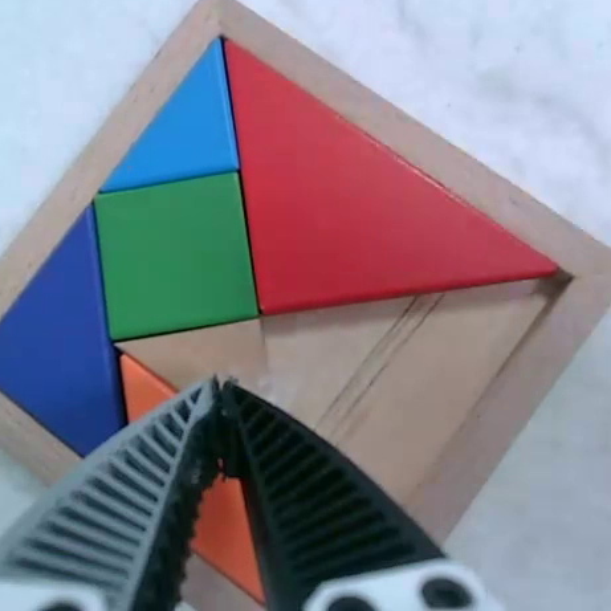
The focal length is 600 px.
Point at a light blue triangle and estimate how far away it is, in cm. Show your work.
Location: (180, 127)
Edges: (159, 113), (235, 170)
Size in pixels = sqrt((235 - 159)**2 + (170 - 113)**2) = 95 px
Actual size ~ 2.4 cm
Distance from the camera = focal length * actual size / size in pixels = 600 * 2.4 / 95 = 15.2 cm
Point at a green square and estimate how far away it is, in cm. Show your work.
Location: (178, 253)
Edges: (102, 266), (248, 245)
Size in pixels = sqrt((248 - 102)**2 + (266 - 245)**2) = 148 px
Actual size ~ 3.5 cm
Distance from the camera = focal length * actual size / size in pixels = 600 * 3.5 / 148 = 14.2 cm
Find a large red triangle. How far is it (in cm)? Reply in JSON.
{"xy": [361, 202], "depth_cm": 14.0}
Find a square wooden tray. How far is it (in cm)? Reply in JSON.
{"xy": [573, 306], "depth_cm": 13.8}
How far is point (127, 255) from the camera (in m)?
0.141
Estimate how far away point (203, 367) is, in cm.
13.9
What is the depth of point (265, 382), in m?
0.140
